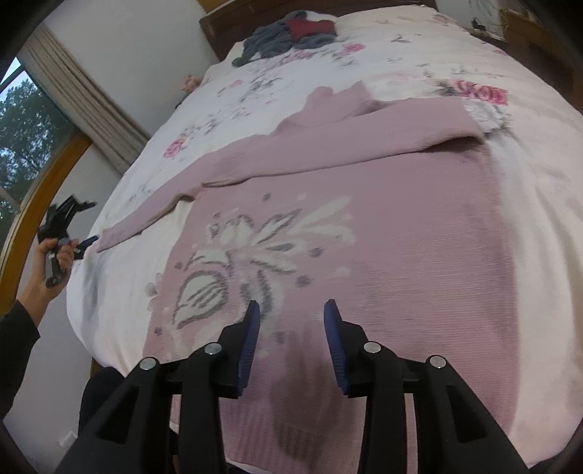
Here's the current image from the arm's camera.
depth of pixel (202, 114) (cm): 71
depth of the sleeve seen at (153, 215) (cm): 42
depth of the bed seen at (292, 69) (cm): 61
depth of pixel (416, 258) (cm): 16
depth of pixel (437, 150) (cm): 21
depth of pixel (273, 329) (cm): 19
